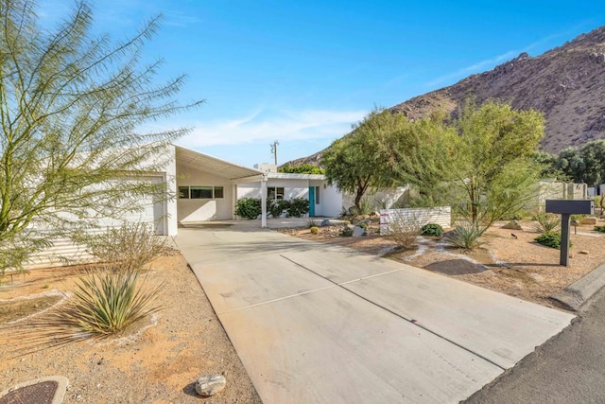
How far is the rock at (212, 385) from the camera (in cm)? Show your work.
Opposite edges: (194, 388), (226, 382)
Actual span ≈ 29.1 cm
Span in pixels = √((226 - 194)² + (388 - 382)²) = 33 px
Focal length ≈ 280 px
Depth = focal length · actual span / span in pixels = 280 · 29.1 / 33 = 246.9 cm
